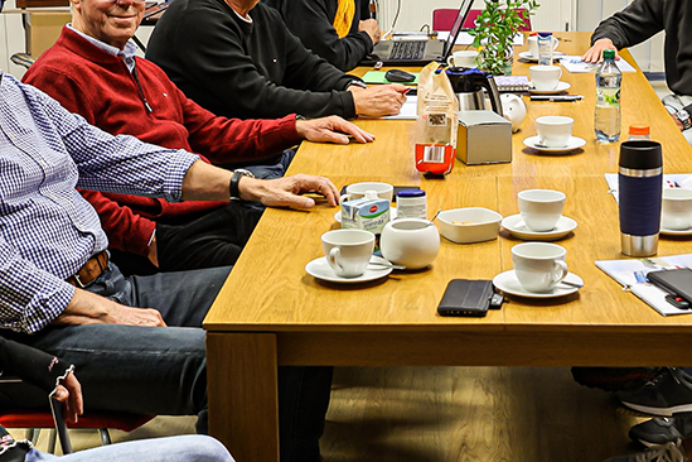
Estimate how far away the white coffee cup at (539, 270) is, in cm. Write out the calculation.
Opposite edges: (513, 267), (567, 267)
Real span ≈ 8.2 cm
Span in the image = 567 − 513 = 54 px
Focal length ≈ 1310 px
Distance = focal length × real span / span in the image = 1310 × 8.2 / 54 = 198.9 cm
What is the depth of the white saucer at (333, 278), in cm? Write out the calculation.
Opposite edges: (305, 267), (388, 276)
Real span ≈ 13.6 cm
Span in the image = √((388 − 305)² + (276 − 267)²) = 83 px
Distance = focal length × real span / span in the image = 1310 × 13.6 / 83 = 214.7 cm
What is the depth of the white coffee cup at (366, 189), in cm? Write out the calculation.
Opposite edges: (343, 190), (393, 193)
Real span ≈ 9.7 cm
Span in the image = √((393 − 343)² + (193 − 190)²) = 50 px
Distance = focal length × real span / span in the image = 1310 × 9.7 / 50 = 254.1 cm
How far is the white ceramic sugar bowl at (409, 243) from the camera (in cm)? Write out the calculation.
Opposite edges: (379, 243), (440, 243)
Real span ≈ 9.9 cm
Span in the image = 440 − 379 = 61 px
Distance = focal length × real span / span in the image = 1310 × 9.9 / 61 = 212.6 cm
